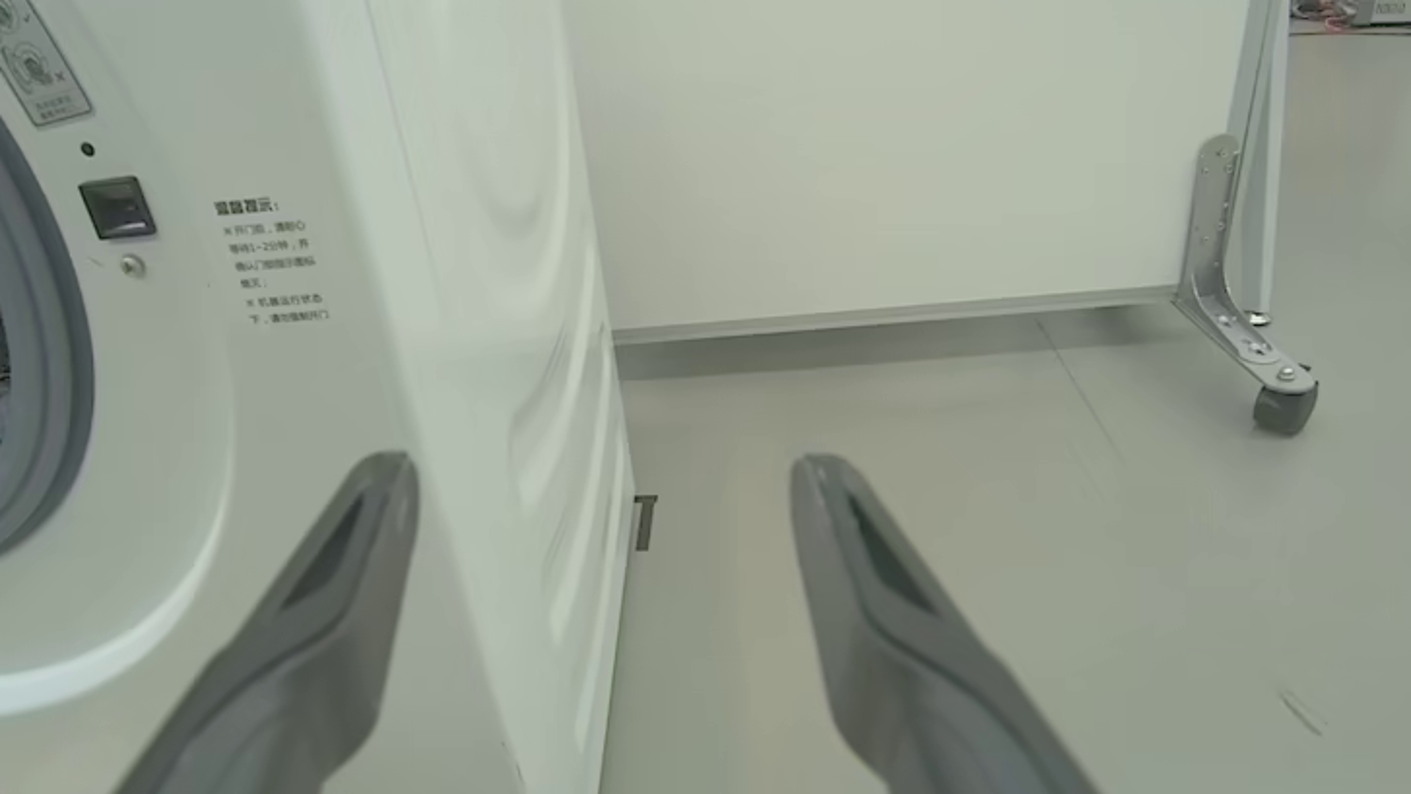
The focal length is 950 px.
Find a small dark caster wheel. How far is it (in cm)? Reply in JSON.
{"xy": [1287, 408], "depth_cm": 82.8}
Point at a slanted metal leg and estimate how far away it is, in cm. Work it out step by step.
Pixel: (1210, 305)
Edge pixels: (1194, 185), (1275, 432)
Apparent span = √((1275 − 1194)² + (432 − 185)²) = 260 px
Actual span ≈ 24.2 cm
Depth = focal length × actual span ÷ apparent span = 950 × 24.2 ÷ 260 = 88.4 cm
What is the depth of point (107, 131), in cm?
32.2
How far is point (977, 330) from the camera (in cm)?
111.3
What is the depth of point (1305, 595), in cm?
70.3
